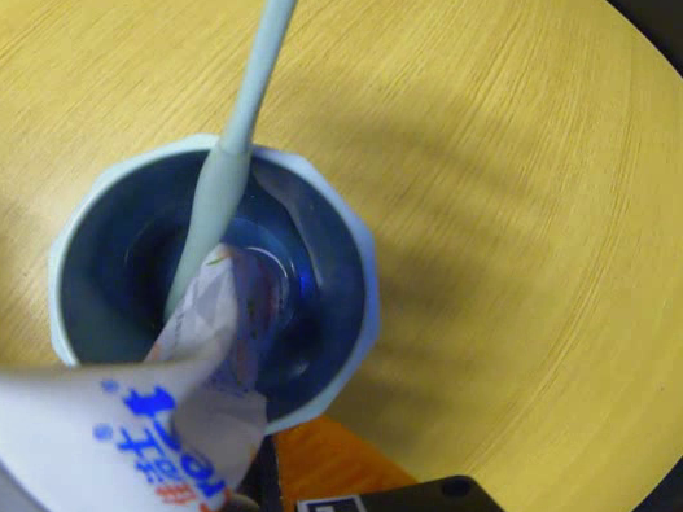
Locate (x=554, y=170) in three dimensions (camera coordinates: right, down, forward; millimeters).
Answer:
(151, -59, 255)

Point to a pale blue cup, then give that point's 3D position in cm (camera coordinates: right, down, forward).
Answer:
(113, 275), at (-6.2, 0.7, 10.2)

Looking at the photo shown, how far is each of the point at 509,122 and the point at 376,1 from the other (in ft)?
0.415

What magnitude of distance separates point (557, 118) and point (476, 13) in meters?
0.105

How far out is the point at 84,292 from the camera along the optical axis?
87 millimetres

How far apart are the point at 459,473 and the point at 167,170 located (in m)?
0.260

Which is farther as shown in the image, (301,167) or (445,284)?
(445,284)

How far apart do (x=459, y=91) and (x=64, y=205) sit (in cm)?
24.9

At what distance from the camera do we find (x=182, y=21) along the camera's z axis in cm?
20.3

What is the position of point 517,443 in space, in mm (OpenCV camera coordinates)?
(130, 142, 238)

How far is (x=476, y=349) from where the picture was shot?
234mm

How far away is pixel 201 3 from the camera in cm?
20.6

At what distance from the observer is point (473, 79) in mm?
246

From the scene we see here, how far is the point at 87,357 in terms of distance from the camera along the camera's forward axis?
3.14 inches

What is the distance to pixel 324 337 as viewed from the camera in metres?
0.114

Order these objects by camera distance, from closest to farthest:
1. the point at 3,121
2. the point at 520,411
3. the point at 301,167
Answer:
the point at 301,167 < the point at 3,121 < the point at 520,411

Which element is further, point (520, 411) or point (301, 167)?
point (520, 411)

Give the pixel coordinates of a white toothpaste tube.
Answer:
(87, 464)

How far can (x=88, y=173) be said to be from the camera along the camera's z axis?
0.187 m

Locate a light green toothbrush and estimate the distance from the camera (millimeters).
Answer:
(268, 36), 66 millimeters
